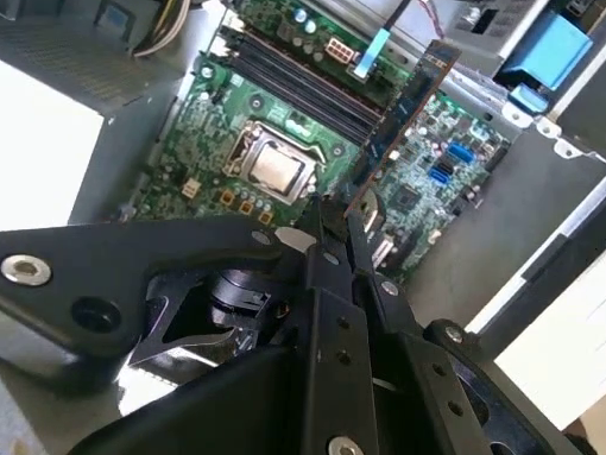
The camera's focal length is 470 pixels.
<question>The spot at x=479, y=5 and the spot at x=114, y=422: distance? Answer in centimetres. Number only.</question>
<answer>32.6</answer>
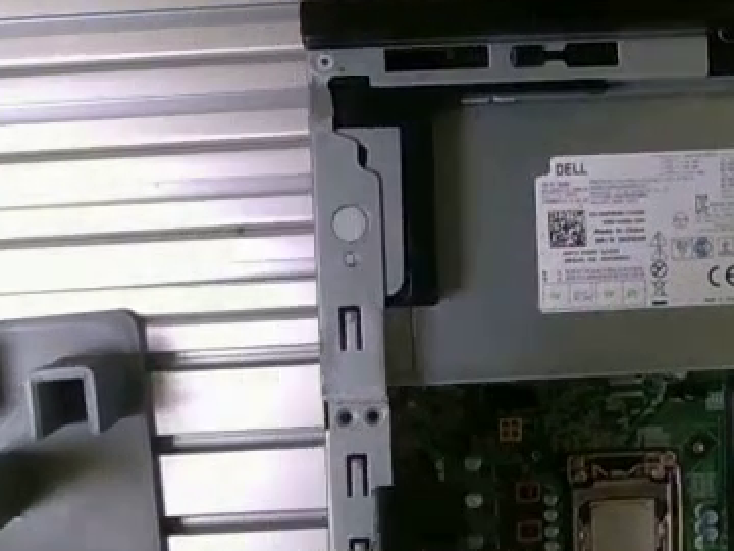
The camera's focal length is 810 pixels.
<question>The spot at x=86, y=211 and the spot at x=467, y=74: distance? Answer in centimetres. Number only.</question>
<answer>22.5</answer>
